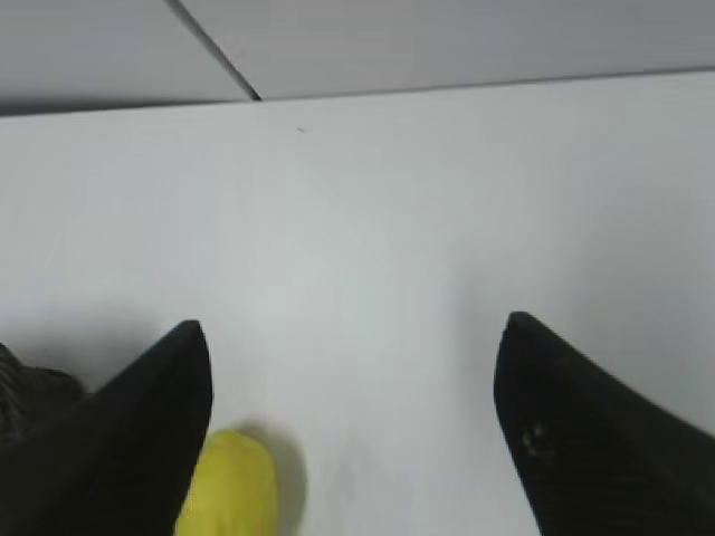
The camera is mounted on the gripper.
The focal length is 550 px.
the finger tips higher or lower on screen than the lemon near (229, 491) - higher
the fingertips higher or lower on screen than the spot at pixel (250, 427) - higher
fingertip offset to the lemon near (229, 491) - 3 in left / 6 in down / 4 in forward
